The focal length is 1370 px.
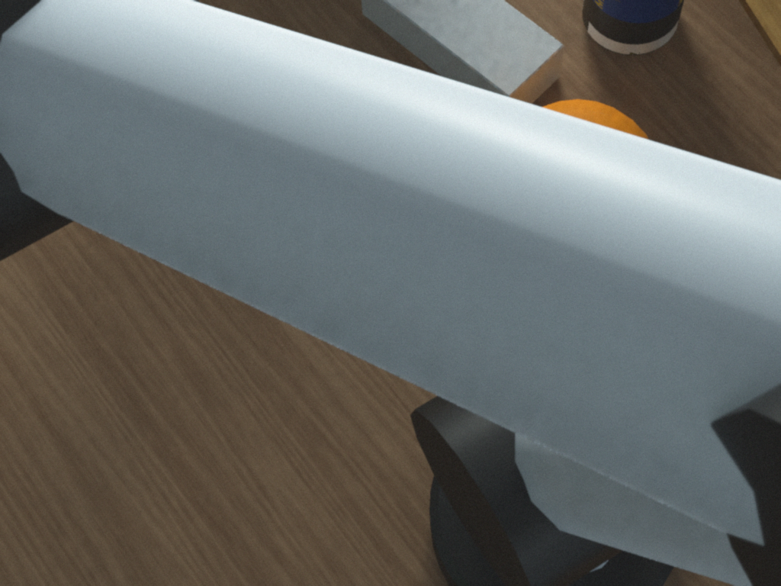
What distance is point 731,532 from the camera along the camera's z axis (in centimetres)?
25.3

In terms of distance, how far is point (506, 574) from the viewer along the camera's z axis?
531 mm

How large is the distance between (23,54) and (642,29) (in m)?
0.44

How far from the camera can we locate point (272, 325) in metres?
0.69

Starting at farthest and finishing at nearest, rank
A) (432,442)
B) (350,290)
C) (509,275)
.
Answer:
(432,442)
(350,290)
(509,275)

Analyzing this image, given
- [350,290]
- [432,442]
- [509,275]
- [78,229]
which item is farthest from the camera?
[78,229]

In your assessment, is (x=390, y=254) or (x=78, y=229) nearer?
(x=390, y=254)

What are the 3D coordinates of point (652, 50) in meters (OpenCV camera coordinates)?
(0.143, -0.132, 0.745)

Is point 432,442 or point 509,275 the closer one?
point 509,275

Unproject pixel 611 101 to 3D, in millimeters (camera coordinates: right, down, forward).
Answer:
(119, -103, 739)

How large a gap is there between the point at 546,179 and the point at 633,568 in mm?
375

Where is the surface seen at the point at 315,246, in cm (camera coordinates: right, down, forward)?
(-1.6, -1.0, 29.2)

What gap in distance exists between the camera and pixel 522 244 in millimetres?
261

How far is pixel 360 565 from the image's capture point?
2.114ft

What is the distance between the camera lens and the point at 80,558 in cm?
65.1

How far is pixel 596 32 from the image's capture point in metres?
0.74

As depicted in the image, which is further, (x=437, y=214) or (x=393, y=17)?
(x=393, y=17)

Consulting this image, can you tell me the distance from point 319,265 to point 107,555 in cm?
40.0

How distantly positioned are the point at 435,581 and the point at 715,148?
274 mm

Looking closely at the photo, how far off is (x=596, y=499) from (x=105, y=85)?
185mm

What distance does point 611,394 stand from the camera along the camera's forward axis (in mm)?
250

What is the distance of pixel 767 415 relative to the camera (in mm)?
213

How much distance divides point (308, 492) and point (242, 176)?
376 millimetres
